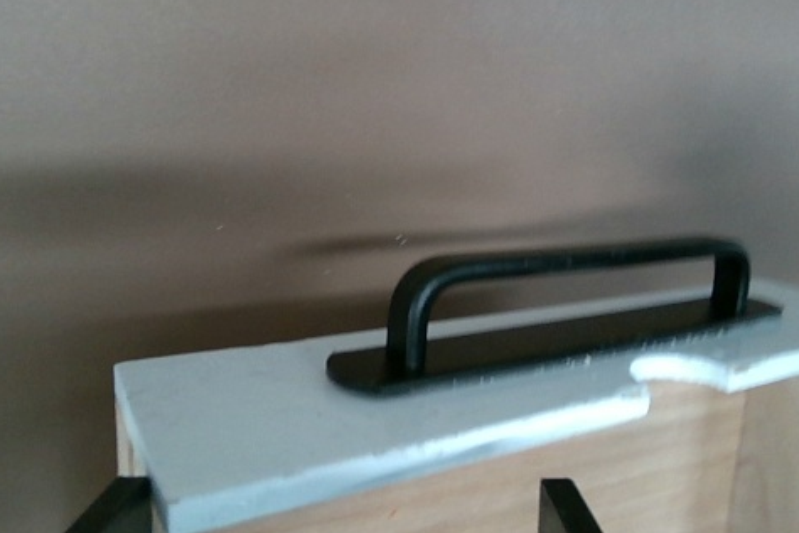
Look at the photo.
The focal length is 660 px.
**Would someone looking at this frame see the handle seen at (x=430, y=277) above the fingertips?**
Yes.

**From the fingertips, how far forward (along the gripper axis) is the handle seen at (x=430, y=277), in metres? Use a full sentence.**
The fingertips would come level with the handle seen at (x=430, y=277) after a forward move of 0.049 metres.

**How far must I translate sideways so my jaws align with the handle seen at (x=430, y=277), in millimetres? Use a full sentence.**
For the fingers to line up with the handle seen at (x=430, y=277), the hand should shift 23 millimetres to the right.

